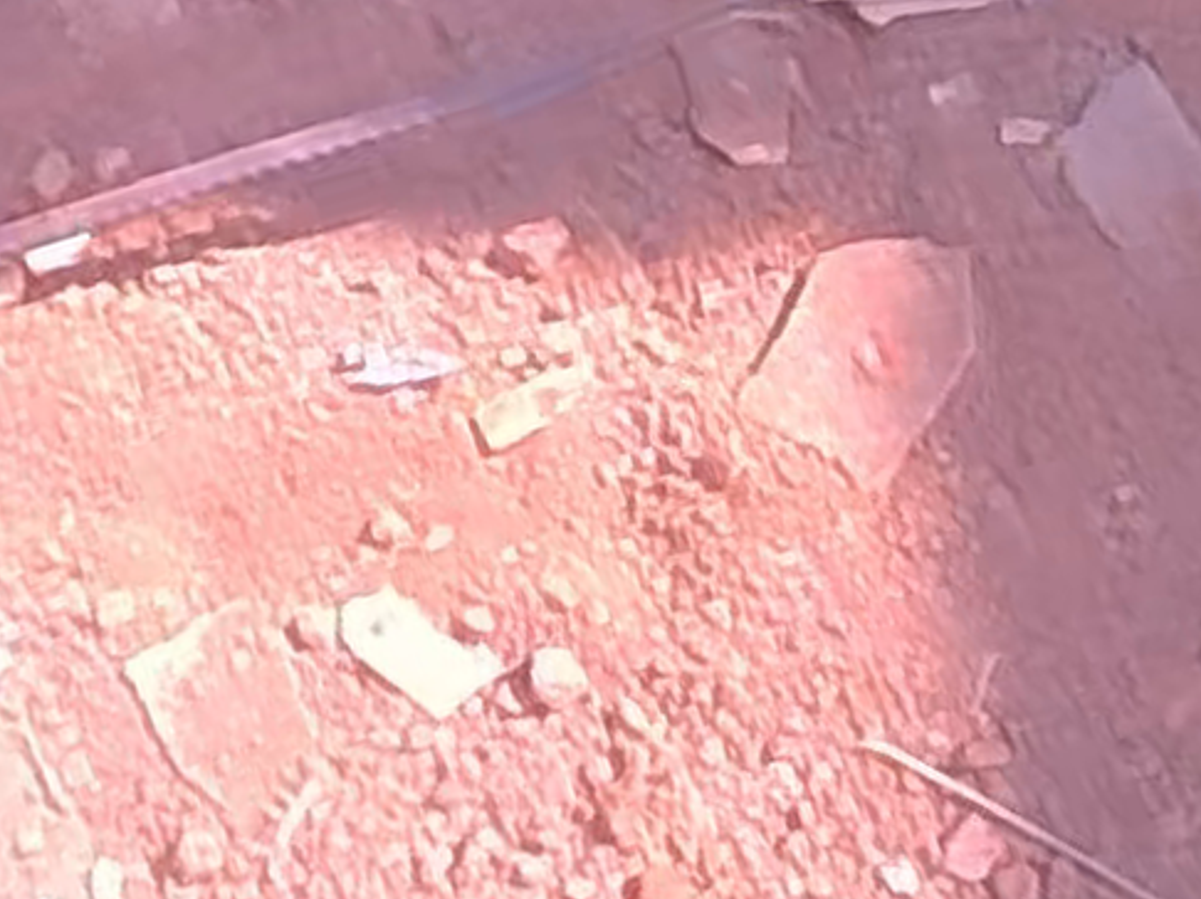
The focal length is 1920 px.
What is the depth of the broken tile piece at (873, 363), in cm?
55.6
